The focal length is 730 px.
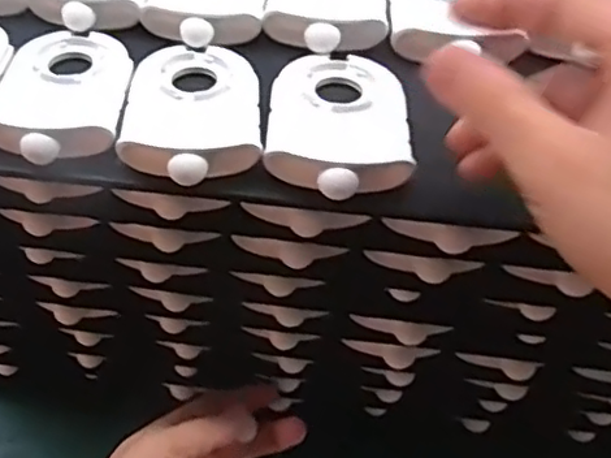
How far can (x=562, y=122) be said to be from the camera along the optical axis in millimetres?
239

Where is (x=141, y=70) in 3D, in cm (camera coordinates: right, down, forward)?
(-7.7, -7.3, 32.8)

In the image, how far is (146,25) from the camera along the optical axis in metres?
0.351

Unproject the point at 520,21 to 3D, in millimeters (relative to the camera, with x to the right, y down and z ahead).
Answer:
(71, -72, 267)

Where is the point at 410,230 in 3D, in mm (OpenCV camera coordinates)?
(42, 1, 323)

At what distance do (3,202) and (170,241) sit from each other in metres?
0.081

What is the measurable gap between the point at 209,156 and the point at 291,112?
0.047 meters

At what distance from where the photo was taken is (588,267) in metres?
0.237

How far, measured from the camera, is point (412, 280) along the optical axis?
1.131 ft

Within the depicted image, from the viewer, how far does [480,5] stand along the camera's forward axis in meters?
0.271

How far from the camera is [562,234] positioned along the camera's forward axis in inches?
9.47

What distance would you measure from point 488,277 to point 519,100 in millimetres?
125

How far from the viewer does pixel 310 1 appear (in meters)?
0.366

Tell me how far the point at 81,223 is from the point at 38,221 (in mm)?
21

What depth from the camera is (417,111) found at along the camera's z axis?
0.330 meters

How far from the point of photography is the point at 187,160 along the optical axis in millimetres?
284
